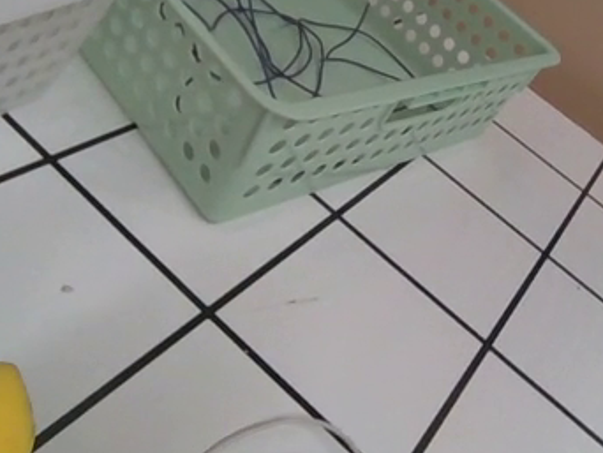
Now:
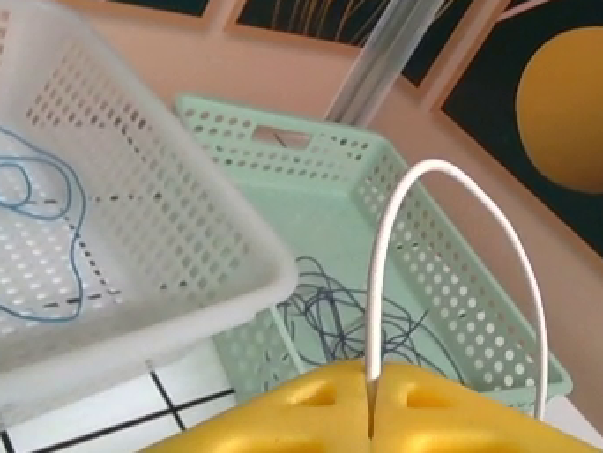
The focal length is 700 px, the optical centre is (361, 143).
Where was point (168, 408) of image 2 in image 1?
[44, 158]
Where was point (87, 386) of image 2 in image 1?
out of view
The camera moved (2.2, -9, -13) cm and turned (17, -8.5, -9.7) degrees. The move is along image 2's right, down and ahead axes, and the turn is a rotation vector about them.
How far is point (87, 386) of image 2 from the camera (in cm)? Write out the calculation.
In image 1: out of view, so can't triangulate
Depth by eye ≈ 39.7 cm
